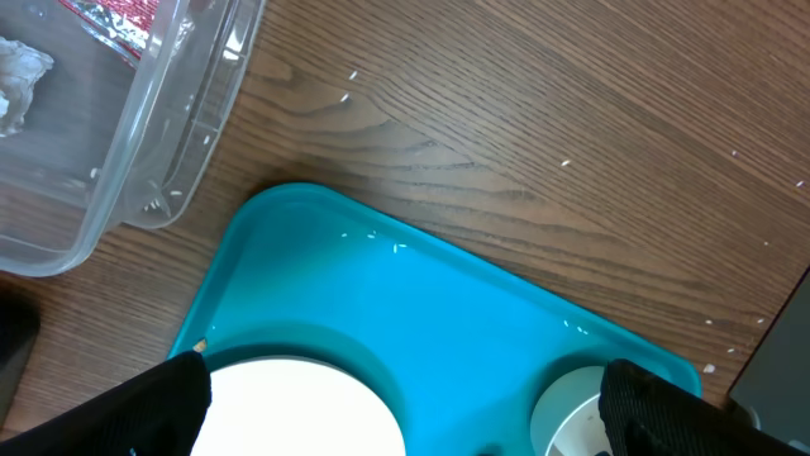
Operator: Want the tissue seen at 27,62 closer to the image centre? Push it from which side, right or left?
Robot: left
Operator: Sweeping the pale disc seen at 294,409 away from the tissue seen at 27,62 means moving it which way in the image, right or left?
Robot: right
